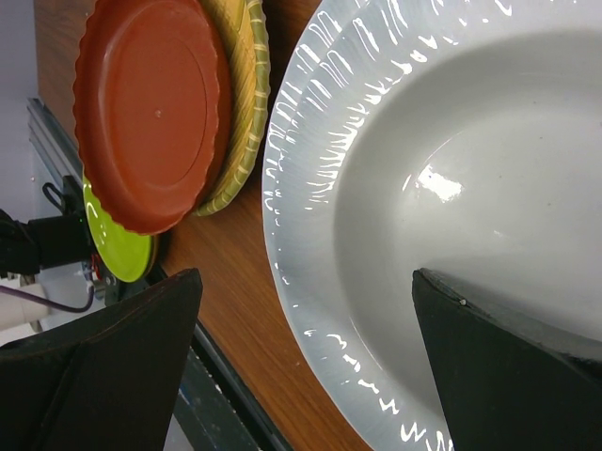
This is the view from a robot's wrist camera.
Q: The red-brown plate at (151, 86) gets reached by a sideways scan starting at the image centre if the scan goes which way, left or right?
A: Left
Q: Suppose the image is cut down the middle and the two halves trade places. Would the part of the lime green plate at (128, 253) then sit in the right-hand half?
A: Yes
Q: Would the centre of the photo get closer to the lime green plate at (128, 253) if the lime green plate at (128, 253) were nudged slightly rightward?
A: Yes
